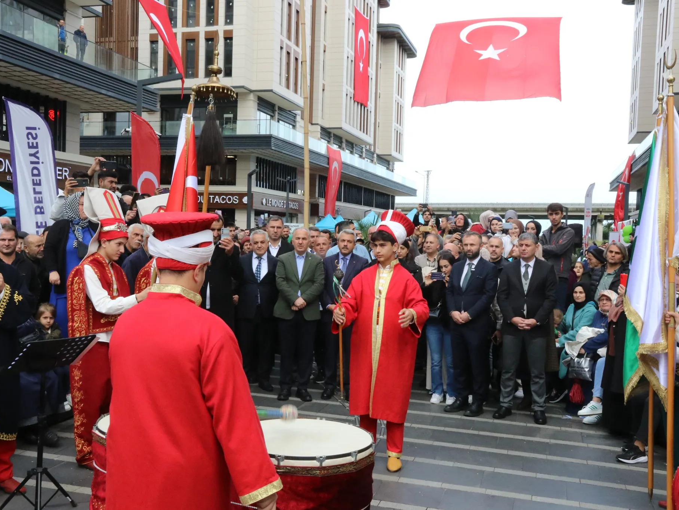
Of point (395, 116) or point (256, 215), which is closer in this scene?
point (256, 215)

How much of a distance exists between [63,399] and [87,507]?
7.90ft

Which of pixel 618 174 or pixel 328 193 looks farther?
pixel 618 174

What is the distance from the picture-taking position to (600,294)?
7.76m

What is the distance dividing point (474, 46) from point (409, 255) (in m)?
3.45

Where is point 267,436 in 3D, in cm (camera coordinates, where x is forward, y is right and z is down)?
(359, -40, 102)

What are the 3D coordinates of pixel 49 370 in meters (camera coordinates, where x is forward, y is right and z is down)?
(4.28, -1.95, 0.77)

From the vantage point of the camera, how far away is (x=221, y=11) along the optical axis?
37.0 m

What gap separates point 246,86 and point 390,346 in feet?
107

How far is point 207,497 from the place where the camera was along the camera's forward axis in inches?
97.3

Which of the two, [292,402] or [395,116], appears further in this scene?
[395,116]

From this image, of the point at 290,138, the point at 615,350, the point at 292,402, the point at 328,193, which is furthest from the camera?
the point at 290,138

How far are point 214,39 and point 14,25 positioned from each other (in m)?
20.8

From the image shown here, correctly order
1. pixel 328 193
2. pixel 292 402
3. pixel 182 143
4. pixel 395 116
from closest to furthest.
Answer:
pixel 182 143 → pixel 292 402 → pixel 328 193 → pixel 395 116

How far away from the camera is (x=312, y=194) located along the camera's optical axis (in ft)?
151

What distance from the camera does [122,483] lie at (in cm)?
254

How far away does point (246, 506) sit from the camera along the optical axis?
2.61 meters

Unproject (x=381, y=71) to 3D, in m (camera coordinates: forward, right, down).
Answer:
(65.64, 4.32, -18.77)

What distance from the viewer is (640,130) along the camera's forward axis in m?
51.1

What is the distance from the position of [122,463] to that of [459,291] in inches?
235

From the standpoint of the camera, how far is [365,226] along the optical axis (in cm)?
1734

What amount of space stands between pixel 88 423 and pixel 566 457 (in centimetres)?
445

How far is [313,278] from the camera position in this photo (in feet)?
27.6
